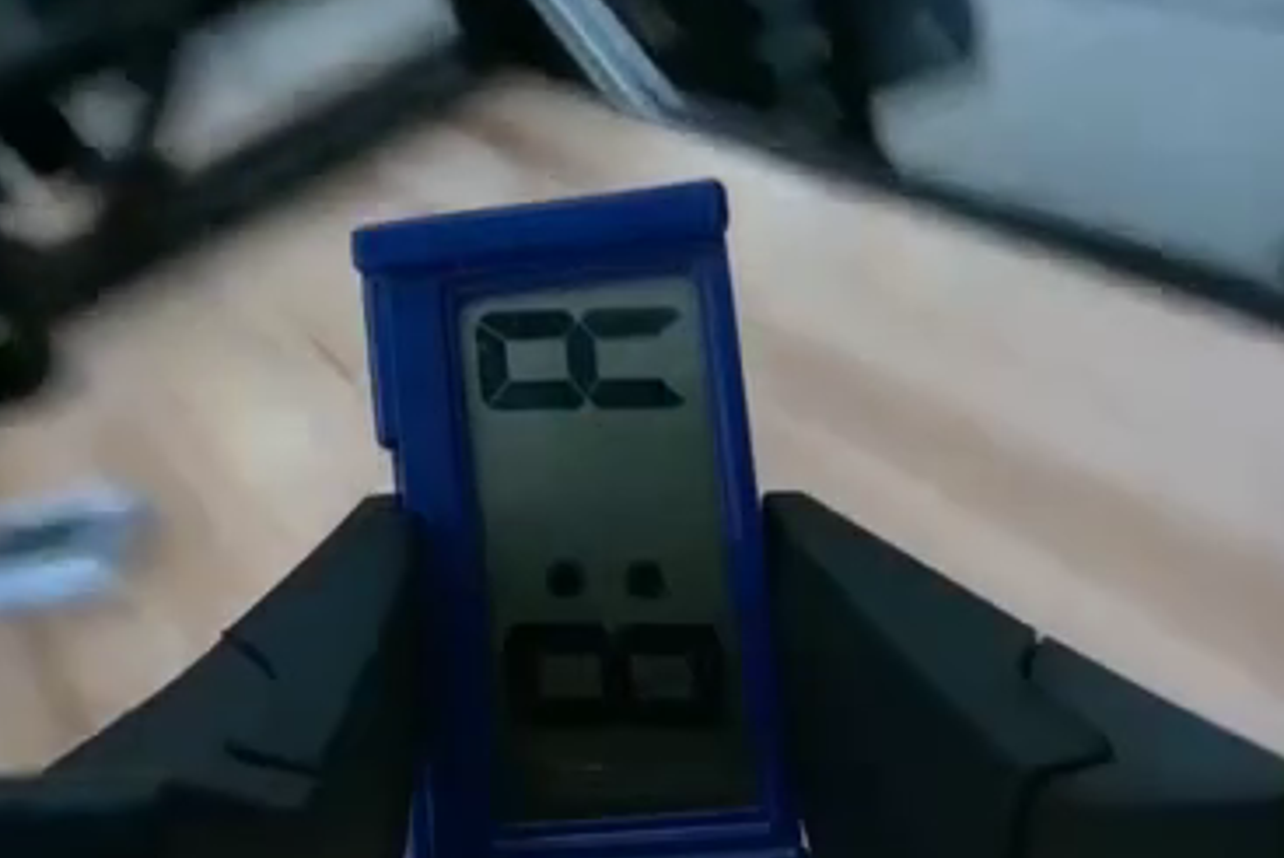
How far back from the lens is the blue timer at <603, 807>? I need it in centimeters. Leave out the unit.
9
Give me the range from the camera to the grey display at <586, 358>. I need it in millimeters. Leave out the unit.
95
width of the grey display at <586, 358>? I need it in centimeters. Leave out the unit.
2
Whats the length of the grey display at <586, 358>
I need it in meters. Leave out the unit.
0.04
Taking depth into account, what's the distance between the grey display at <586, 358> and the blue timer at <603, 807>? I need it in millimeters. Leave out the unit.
36
